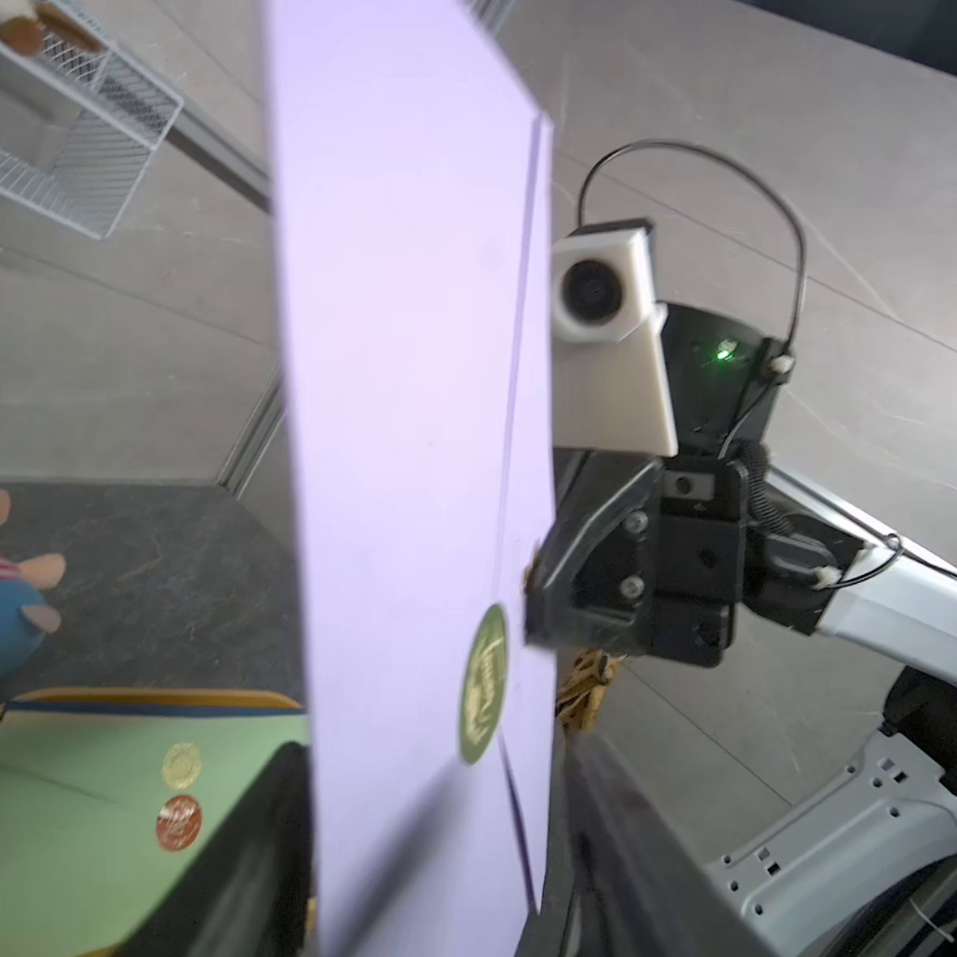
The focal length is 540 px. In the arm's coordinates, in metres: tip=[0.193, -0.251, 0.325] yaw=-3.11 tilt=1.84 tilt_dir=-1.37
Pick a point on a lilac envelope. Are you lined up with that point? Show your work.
Lilac envelope: pixel (407, 123)
Where the gripper would land if lowered straight down: (441, 774)
Gap right in the image ~ -0.051 m
Gap up in the image ~ -0.018 m, after correcting for the viewing angle (in raw pixels, the point is above the landing spot)
Image right, in the arm's axes = (cos(yaw), sin(yaw)) = (cos(-3.11), sin(-3.11)) = (-1.000, -0.032)
Image up, in the arm's axes = (-sin(yaw), cos(yaw)) = (0.032, -1.000)
Move = gap right * image right + gap up * image up = -0.051 * (-1.000, -0.032) + (-0.018) * (0.032, -1.000) = (0.050, 0.020) m
Goal = tip + move = (0.193, -0.251) + (0.050, 0.020) = (0.243, -0.231) m
Distance to move = sqrt(0.050**2 + 0.020**2) = 0.054 m
Lined up (within 0.02 m)? 0.054 >= 0.02, so no
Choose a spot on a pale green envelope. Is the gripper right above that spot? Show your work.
Pale green envelope: pixel (72, 873)
Where the gripper would land if lowered straight down: (441, 774)
Gap right in the image ~ -0.077 m
Gap up in the image ~ 0.182 m, after correcting for the viewing angle (in raw pixels, the point is below the landing spot)
Image right, in the arm's axes = (cos(yaw), sin(yaw)) = (cos(-3.11), sin(-3.11)) = (-1.000, -0.032)
Image up, in the arm's axes = (-sin(yaw), cos(yaw)) = (0.032, -1.000)
Move = gap right * image right + gap up * image up = -0.077 * (-1.000, -0.032) + 0.182 * (0.032, -1.000) = (0.083, -0.180) m
Goal = tip + move = (0.193, -0.251) + (0.083, -0.180) = (0.276, -0.431) m
Distance to move = sqrt(0.083**2 + (-0.180)**2) = 0.198 m
Lined up (within 0.02 m)? 0.198 >= 0.02, so no
